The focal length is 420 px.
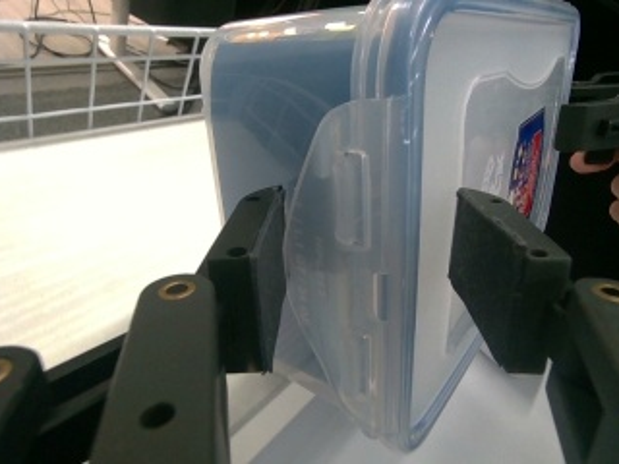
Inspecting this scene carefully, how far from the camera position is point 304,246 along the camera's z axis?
0.138m

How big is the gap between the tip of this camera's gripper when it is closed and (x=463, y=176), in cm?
6.5

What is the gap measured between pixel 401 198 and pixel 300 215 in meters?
0.042

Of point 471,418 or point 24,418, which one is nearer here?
point 24,418

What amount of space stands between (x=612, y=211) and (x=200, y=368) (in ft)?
1.045

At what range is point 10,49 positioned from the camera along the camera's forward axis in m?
1.530

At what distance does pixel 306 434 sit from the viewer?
35.1 centimetres

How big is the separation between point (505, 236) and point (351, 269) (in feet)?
0.162

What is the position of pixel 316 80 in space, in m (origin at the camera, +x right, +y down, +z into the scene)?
(0.002, -0.041, 0.114)

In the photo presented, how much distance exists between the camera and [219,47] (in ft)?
0.471

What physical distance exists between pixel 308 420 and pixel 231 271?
0.316 meters

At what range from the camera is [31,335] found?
0.323m

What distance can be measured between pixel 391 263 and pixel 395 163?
0.028 metres

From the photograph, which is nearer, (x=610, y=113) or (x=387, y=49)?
(x=387, y=49)

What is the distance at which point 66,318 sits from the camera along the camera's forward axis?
340 millimetres

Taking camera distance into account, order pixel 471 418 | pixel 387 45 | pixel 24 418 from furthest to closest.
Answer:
1. pixel 471 418
2. pixel 387 45
3. pixel 24 418

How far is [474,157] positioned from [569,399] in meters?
0.111

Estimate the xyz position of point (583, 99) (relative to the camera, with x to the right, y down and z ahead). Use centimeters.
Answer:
(17.0, -8.2, 24.7)

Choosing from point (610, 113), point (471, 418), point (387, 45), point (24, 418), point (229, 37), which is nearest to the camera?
point (24, 418)

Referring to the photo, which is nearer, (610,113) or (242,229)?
(242,229)

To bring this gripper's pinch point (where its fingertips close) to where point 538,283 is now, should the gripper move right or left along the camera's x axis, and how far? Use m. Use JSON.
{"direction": "right", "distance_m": 0.025}

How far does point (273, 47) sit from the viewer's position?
0.126 meters

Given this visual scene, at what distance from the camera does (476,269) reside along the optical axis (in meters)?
0.097

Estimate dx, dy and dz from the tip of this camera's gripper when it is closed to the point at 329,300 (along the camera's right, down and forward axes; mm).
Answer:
(-12, 21, 27)

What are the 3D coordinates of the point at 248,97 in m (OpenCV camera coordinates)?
(-0.020, -0.044, 0.139)

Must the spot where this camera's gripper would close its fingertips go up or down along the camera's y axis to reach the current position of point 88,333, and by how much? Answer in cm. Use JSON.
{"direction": "down", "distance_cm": 7.6}

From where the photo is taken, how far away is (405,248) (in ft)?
0.352
